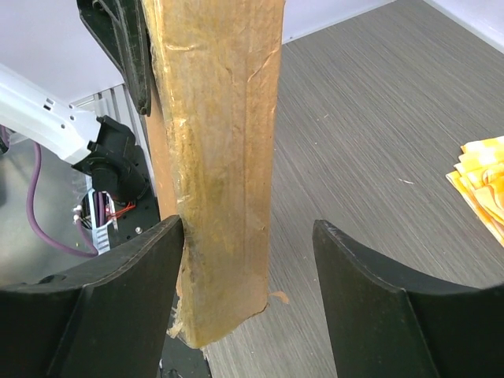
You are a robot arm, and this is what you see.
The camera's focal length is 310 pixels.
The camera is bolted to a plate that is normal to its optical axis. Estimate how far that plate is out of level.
32 deg.
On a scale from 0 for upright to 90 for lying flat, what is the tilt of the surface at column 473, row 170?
74 deg.
